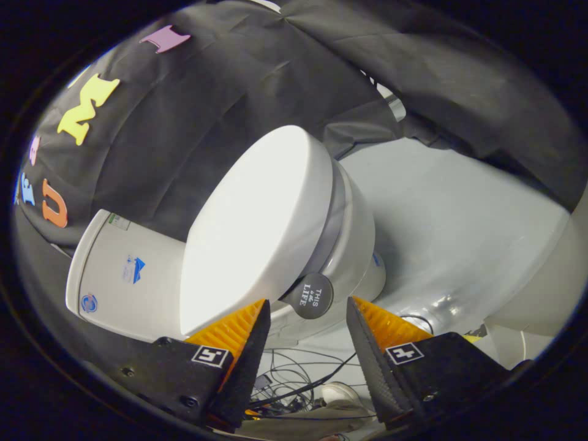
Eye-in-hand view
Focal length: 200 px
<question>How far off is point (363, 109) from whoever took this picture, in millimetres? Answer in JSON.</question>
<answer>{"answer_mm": 743}</answer>
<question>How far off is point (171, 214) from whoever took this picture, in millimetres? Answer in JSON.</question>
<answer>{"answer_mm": 969}</answer>
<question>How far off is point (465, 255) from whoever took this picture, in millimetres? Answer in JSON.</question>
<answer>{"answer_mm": 352}</answer>
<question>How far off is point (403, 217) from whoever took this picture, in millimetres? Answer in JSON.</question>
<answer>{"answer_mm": 548}</answer>
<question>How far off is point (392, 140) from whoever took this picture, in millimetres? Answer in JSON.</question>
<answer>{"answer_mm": 774}</answer>
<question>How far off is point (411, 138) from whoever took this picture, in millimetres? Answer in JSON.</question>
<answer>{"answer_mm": 683}</answer>
